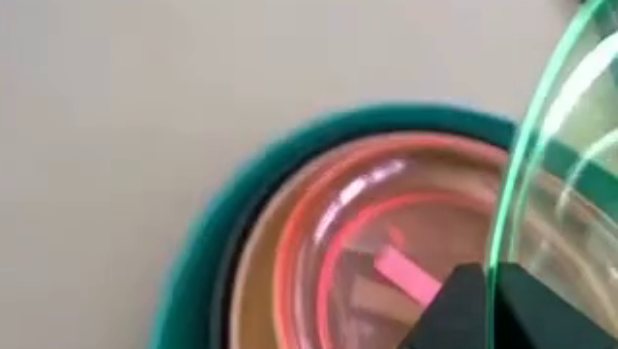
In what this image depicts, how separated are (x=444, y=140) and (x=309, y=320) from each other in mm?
100

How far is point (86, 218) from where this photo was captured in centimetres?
23.1

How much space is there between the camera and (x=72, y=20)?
28.4 cm

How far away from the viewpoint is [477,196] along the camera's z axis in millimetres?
251

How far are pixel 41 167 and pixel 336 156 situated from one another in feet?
0.334

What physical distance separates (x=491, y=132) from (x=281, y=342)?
0.139 m

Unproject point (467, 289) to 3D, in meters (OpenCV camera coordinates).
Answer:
(0.023, 0.017, 0.089)

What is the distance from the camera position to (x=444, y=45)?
0.363m

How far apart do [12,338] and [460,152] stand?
0.550ft

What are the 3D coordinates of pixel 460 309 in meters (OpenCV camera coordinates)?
(0.020, 0.018, 0.082)

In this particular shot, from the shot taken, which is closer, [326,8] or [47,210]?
[47,210]

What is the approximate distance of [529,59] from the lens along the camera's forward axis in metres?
0.386

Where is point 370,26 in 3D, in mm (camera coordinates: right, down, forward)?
(36, -82, 352)

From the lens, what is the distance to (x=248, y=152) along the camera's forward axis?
0.888 ft

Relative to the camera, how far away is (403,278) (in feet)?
0.725

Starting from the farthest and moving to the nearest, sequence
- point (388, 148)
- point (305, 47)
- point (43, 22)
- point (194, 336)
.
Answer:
point (305, 47)
point (43, 22)
point (388, 148)
point (194, 336)

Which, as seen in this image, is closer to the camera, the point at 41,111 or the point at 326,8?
the point at 41,111

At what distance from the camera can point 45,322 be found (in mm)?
206

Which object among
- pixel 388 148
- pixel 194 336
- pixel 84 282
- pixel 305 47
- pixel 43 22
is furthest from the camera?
pixel 305 47

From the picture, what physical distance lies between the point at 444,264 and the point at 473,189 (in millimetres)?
39

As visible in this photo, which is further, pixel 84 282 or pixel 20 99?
pixel 20 99

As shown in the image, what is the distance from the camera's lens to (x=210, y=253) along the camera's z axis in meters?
0.202

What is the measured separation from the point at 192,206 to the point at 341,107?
94 mm
